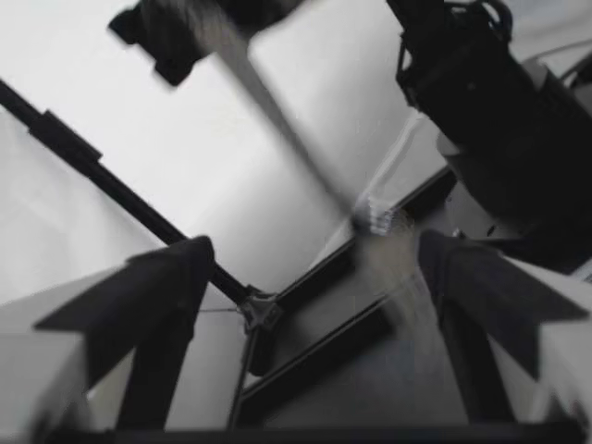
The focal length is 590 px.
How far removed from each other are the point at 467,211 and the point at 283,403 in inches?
11.25

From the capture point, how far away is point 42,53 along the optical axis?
0.78 meters

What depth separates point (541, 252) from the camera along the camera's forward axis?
1.611 ft

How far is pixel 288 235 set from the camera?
930 millimetres

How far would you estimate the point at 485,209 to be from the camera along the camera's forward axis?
0.55 metres

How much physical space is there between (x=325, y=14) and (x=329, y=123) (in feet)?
0.57

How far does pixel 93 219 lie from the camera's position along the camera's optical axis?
0.78m

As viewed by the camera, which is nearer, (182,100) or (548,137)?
(548,137)

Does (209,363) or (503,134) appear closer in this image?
(503,134)

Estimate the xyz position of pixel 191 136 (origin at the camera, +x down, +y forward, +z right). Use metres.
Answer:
(-0.121, 0.861, -0.180)

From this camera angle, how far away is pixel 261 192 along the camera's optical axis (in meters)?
0.91

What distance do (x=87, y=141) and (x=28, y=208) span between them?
0.12 meters

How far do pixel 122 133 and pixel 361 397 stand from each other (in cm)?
50.9

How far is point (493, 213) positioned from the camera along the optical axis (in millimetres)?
535

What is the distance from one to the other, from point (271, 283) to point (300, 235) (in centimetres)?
8.8

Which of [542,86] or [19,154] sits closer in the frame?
[542,86]

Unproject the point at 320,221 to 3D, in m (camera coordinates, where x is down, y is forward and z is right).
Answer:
(0.004, 0.946, 0.010)

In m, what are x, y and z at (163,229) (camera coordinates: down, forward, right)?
(0.015, 0.816, -0.209)

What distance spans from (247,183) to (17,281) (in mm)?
356

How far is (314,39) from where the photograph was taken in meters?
0.94

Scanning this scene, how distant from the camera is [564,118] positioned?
477 mm
